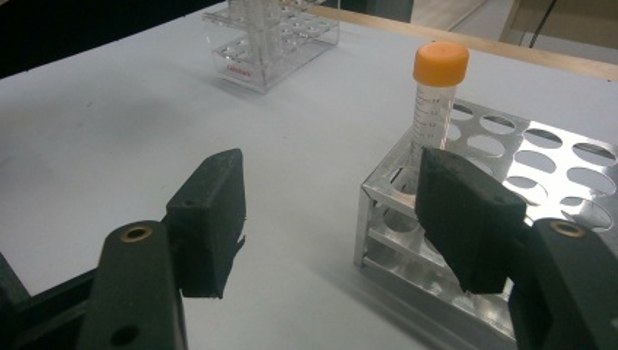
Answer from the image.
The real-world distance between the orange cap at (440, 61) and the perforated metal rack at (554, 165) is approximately 8.8 centimeters.
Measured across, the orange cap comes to 1.9 centimeters.
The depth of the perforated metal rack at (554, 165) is 15.8 centimeters.
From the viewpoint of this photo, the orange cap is 12.5 centimeters away.
